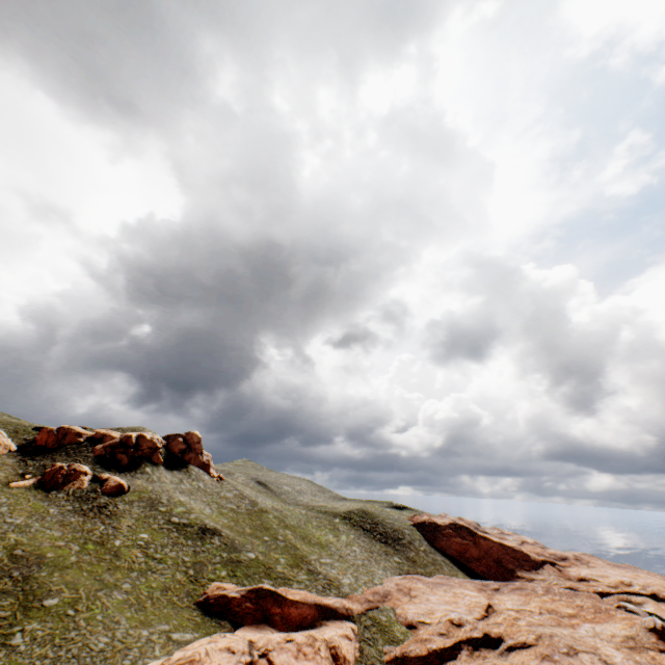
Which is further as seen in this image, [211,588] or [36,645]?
[211,588]

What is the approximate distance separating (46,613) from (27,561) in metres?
8.38

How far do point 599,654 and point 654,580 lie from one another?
1959 inches

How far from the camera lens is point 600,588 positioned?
5738 centimetres

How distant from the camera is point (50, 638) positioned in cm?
2650

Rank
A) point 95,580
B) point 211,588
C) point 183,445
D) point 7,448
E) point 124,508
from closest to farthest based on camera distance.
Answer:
1. point 95,580
2. point 211,588
3. point 124,508
4. point 7,448
5. point 183,445

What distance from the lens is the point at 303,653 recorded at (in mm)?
30375

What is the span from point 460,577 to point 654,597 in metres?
30.4

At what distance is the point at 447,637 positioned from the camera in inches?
1451

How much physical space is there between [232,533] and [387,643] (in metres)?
26.5

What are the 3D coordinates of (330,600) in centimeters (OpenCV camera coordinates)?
(-19, 3191, 3966)

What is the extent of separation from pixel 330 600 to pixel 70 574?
28.1m

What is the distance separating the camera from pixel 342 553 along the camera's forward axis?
184 feet

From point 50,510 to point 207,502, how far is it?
22469mm

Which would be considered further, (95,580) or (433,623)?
(433,623)

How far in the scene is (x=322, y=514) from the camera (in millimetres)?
72500

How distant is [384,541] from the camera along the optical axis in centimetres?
6359

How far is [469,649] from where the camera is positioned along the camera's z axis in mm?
34844

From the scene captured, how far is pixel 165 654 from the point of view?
28.6 meters

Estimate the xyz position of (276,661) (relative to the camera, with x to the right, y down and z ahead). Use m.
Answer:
(-4.82, 28.53, 28.84)

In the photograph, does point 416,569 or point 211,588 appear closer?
point 211,588

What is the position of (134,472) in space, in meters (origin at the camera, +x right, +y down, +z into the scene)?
(-34.30, 24.22, 57.62)

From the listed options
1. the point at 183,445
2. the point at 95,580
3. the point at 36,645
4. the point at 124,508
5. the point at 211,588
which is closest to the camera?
the point at 36,645
